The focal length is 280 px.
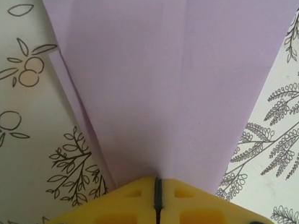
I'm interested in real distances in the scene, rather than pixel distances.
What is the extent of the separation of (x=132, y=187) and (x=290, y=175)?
0.073 m

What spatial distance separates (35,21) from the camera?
0.253ft

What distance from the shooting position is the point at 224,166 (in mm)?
107

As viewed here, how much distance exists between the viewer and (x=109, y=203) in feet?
0.248

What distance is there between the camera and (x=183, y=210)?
7.2 cm

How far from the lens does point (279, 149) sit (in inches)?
4.55

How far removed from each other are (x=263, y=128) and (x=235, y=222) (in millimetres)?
55

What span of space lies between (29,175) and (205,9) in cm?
7.8

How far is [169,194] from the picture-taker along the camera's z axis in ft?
0.263

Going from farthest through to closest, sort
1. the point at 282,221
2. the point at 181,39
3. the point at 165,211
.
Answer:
the point at 282,221
the point at 181,39
the point at 165,211

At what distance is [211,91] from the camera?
0.101 metres

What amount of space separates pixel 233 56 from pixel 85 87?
2.16 inches

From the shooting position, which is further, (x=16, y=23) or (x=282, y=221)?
(x=282, y=221)

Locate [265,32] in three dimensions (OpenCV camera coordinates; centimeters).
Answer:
(4.5, -3.1, 10.6)

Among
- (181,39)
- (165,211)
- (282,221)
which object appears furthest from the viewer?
(282,221)

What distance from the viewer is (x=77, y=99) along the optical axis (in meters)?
0.084

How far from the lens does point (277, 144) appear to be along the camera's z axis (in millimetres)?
115

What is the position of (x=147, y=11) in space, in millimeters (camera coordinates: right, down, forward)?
(-1, -32, 86)

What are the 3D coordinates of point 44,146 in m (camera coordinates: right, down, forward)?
(-0.031, 0.010, 0.083)

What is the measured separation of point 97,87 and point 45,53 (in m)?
0.018

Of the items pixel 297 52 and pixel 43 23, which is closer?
pixel 43 23

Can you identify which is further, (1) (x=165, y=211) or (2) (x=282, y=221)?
(2) (x=282, y=221)
